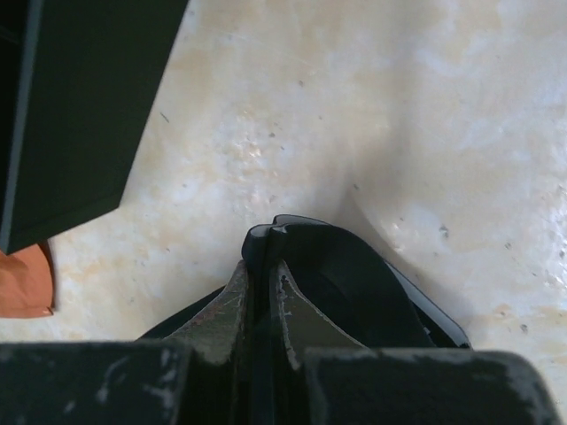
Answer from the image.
[INFO] the spot at pixel (385, 245) camera range: 7 inches
[INFO] the spot at pixel (95, 146) depth: 8 inches
[INFO] depth at the spot at pixel (46, 83): 6 inches
[INFO] depth at the spot at pixel (209, 231): 9 inches
[INFO] straight-line distance the spot at pixel (361, 177) to the spot at pixel (46, 83): 5 inches
[INFO] est. distance the spot at pixel (238, 332) to the spot at pixel (451, 175): 5 inches
[INFO] sensor-to-spot at pixel (238, 332) distance: 3 inches
[INFO] estimated 3D distance, the spot at pixel (209, 231) to the spot at pixel (95, 146): 3 inches
